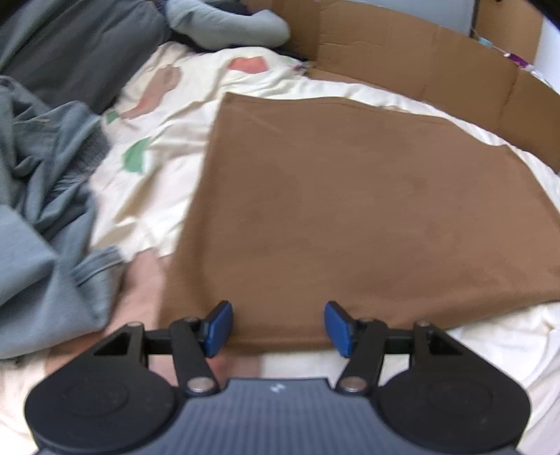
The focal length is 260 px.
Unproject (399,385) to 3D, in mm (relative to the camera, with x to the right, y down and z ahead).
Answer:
(32, 37, 55)

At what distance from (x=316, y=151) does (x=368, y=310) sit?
185mm

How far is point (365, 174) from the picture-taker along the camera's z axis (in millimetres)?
257

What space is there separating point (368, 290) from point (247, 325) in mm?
90

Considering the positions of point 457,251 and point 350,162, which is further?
point 350,162

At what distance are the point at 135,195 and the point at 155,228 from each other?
0.150 feet

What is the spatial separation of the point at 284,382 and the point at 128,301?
0.165m

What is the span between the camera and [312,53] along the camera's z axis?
1.852 feet

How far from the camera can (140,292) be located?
0.181m

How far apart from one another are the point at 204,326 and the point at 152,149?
0.251 m

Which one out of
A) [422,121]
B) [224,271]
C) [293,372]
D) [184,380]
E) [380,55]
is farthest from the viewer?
[380,55]

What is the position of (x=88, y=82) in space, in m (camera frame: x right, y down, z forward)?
(-0.345, -0.298, 0.300)

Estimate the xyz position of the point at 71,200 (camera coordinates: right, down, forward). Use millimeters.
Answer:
(-225, -49, 212)

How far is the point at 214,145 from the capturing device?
26.2cm

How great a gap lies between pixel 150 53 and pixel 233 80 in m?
0.219

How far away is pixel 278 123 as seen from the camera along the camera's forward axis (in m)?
0.305

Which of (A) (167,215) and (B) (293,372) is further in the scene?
(A) (167,215)

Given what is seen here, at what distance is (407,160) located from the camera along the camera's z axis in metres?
0.279

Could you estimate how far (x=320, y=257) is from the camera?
0.194 m

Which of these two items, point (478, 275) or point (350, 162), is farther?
point (350, 162)

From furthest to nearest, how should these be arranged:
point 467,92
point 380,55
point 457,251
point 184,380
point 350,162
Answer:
point 380,55 → point 467,92 → point 350,162 → point 457,251 → point 184,380

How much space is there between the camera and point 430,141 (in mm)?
313

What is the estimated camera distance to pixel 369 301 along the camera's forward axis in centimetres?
17.3
